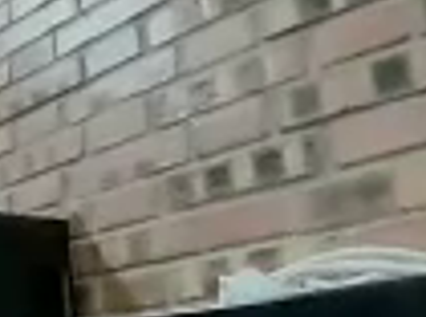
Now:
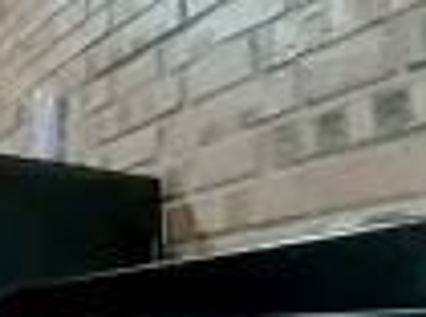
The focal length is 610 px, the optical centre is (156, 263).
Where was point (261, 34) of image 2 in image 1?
[155, 96]
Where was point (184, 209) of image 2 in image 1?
[90, 246]
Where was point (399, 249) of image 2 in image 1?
[308, 308]
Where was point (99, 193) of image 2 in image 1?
[20, 237]
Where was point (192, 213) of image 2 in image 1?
[98, 250]
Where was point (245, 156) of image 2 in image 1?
[142, 201]
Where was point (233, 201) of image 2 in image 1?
[134, 239]
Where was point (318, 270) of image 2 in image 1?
out of view
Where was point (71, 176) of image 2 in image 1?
out of view
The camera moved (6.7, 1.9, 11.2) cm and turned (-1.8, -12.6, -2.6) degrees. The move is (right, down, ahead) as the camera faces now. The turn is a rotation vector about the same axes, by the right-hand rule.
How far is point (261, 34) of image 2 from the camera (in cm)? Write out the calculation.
Same point in image 1: (155, 96)
Lens distortion: too large to triangulate
Depth by eye ≈ 71.2 cm
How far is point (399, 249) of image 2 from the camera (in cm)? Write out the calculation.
Same point in image 1: (308, 308)
Lens distortion: too large to triangulate
Depth by eye ≈ 13.0 cm
